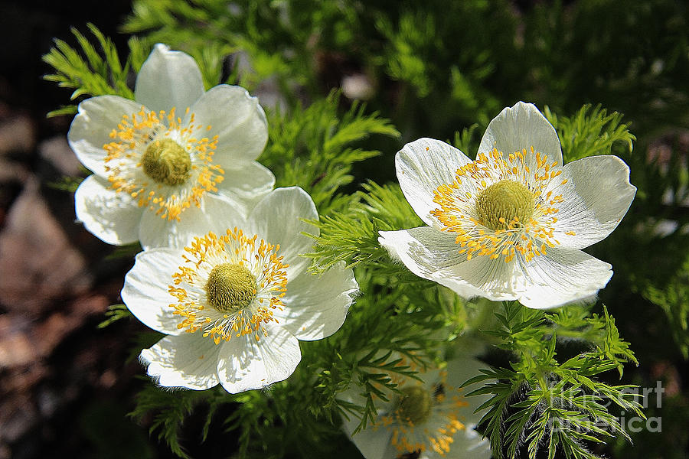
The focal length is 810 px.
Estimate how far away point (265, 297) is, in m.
0.173
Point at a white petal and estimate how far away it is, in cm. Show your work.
Location: (450, 264)
Edges: (381, 233), (514, 294)
Span in the image = √((514 - 381)² + (294 - 233)²) = 146 px
Actual span ≈ 2.9 cm
Depth = focal length · actual span / span in the image = 810 · 2.9 / 146 = 16.1 cm
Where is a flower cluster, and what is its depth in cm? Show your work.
Location: (203, 228)
Edges: (138, 75), (273, 381)
Span in the image = √((273 - 138)² + (381 - 75)²) = 334 px
Actual span ≈ 7.4 cm
Depth = focal length · actual span / span in the image = 810 · 7.4 / 334 = 17.9 cm
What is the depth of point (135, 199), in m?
0.188
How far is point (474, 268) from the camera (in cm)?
16.2
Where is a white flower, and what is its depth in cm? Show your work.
Location: (510, 214)
Edges: (381, 232), (620, 219)
Span in the image = √((620 - 381)² + (232 - 219)²) = 239 px
Actual span ≈ 4.8 cm
Depth = focal length · actual span / span in the image = 810 · 4.8 / 239 = 16.3 cm
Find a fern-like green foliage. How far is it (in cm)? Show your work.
Location: (321, 148)
Edges: (271, 169), (387, 120)
Span in the image = √((387 - 271)² + (169 - 120)²) = 126 px
Actual span ≈ 3.1 cm
Depth = focal length · actual span / span in the image = 810 · 3.1 / 126 = 19.9 cm
